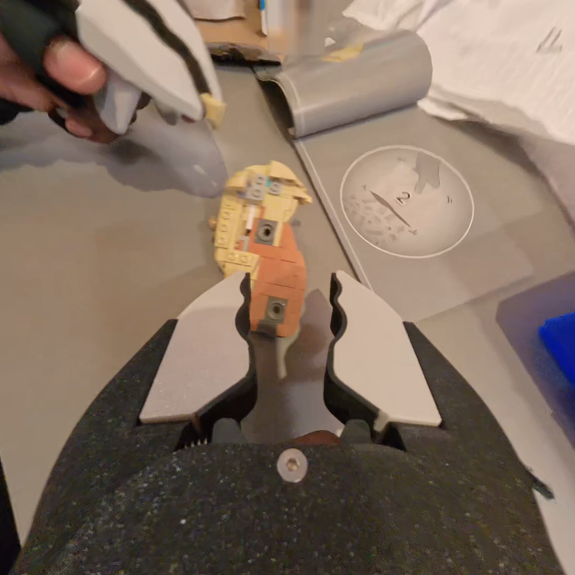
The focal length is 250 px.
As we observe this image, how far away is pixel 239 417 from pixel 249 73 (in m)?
0.32

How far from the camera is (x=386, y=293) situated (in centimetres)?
18.2

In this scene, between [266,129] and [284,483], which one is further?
[266,129]

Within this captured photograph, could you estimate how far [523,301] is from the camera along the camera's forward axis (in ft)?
0.59

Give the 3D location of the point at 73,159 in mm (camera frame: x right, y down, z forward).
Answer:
(-189, -113, 228)

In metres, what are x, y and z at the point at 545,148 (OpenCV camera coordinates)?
(0.213, -0.114, 0.205)

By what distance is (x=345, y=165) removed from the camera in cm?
21.9

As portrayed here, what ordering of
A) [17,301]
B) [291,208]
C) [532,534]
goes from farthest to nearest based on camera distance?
[17,301] → [291,208] → [532,534]

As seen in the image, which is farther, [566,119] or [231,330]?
[566,119]

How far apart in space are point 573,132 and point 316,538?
32.6 cm

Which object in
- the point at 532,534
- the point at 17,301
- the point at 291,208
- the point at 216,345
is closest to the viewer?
the point at 532,534

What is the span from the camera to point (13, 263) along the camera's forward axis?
7.76 inches

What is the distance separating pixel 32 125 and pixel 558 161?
46.0 centimetres

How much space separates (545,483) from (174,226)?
301 millimetres

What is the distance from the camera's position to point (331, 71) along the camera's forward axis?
0.21m

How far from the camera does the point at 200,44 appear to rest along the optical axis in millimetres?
143

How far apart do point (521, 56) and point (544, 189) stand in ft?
0.38

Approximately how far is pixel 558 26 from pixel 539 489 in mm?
364

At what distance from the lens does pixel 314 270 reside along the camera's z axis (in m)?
0.19

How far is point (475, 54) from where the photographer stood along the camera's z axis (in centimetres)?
22.9

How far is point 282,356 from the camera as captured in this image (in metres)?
0.17

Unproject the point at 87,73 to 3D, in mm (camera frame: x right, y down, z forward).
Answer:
(-97, -104, 126)
